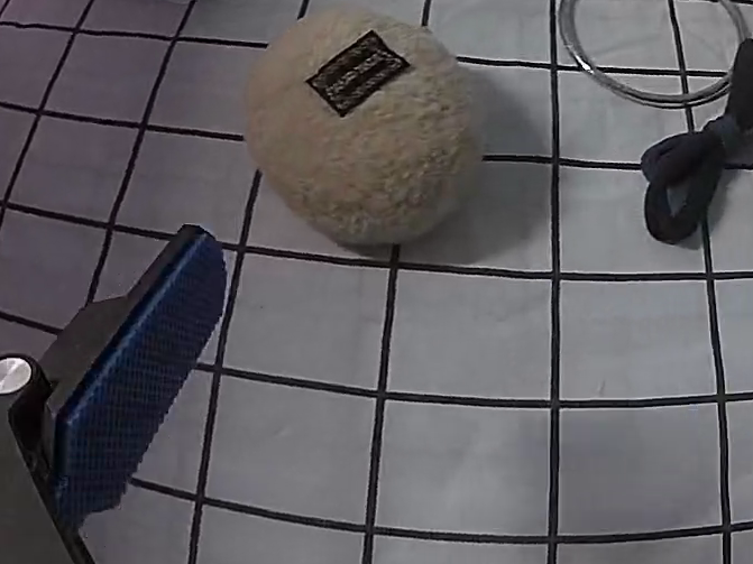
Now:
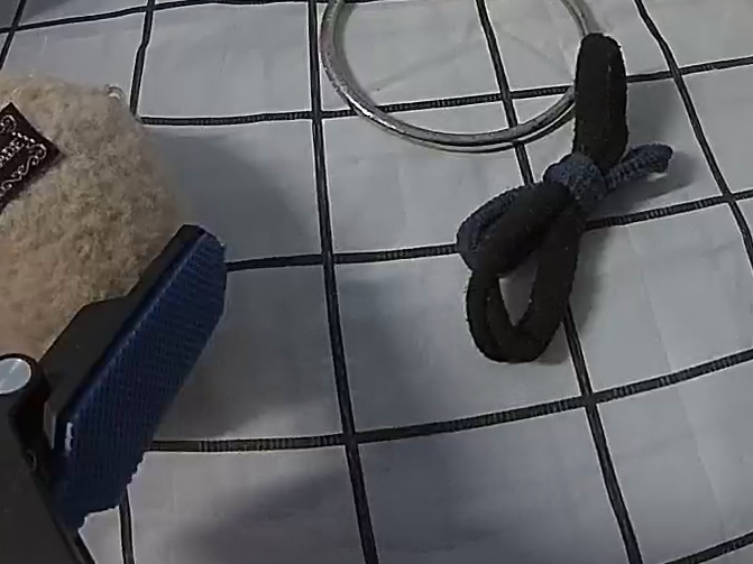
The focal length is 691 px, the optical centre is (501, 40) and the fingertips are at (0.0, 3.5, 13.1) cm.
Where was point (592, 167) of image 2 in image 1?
[736, 126]
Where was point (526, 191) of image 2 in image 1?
[690, 136]
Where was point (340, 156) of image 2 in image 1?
[568, 96]
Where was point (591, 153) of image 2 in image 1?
[737, 117]
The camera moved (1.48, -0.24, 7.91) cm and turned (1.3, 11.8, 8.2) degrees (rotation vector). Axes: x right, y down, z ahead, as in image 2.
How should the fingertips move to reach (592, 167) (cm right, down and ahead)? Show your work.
Match in image 1: (736, 126)
Lens distortion: small
With the camera's turn undone = (736, 126) rotated by (-1.3, -11.8, -8.2) degrees = (597, 114)
Parallax in y = 114 - 167 = -53 px
Pixels from centre = 114 - 40 = 74 px
Depth = (focal length × move down - pixels from centre × move ahead) / parallax = (691 × (-0.24) - 74 × 7.91) / (-53) = (-165.84 - 585.34) / (-53) = -751.18 / (-53) = 14.2 cm
Right of the camera = (x - centre x) × depth / focal length = (592 - 501) × 14.2 / 691 = 1.9 cm
Down from the camera = (y - centre y) × depth / focal length = (167 - 40) × 14.2 / 691 = 2.6 cm
From the fingertips = (right, down, depth) - fingertips = (1.9, 2.6, 14.2) - (0.0, 3.5, 13.1) = (1.9, -0.9, 1.1) cm
Between the fingers? maybe
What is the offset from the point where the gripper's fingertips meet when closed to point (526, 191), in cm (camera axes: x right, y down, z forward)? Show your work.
Match in image 1: (690, 136)
Lens distortion: small
With the camera's turn undone = (690, 136) rotated by (-1.3, -11.8, -8.2) degrees = (556, 131)
Parallax in y = 131 - 191 = -60 px
Pixels from centre = 131 - 40 = 91 px
Depth = (focal length × move down - pixels from centre × move ahead) / parallax = (691 × (-0.24) - 91 × 7.91) / (-60) = (-165.84 - 719.81) / (-60) = -885.65 / (-60) = 14.8 cm
Right of the camera = (x - centre x) × depth / focal length = (526 - 501) × 14.8 / 691 = 0.5 cm
Down from the camera = (y - centre y) × depth / focal length = (191 - 40) × 14.8 / 691 = 3.2 cm
From the fingertips = (right, down, depth) - fingertips = (0.5, 3.2, 14.8) - (0.0, 3.5, 13.1) = (0.5, -0.3, 1.7) cm
Between the fingers? no
